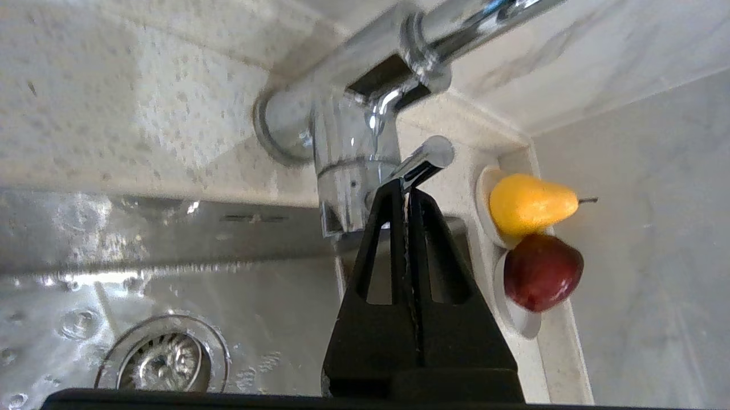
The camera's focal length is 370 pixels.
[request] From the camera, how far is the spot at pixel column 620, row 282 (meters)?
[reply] The camera is 0.445m from the spot at pixel column 620, row 282.
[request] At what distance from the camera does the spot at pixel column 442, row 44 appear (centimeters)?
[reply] About 19.1cm.
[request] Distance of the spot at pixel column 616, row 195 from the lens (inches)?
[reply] 17.9in, roughly.
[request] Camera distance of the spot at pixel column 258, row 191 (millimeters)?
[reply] It's about 227mm away.
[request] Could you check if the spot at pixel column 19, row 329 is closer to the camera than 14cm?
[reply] No
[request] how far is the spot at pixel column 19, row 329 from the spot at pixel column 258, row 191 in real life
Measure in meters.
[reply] Approximately 0.247m.
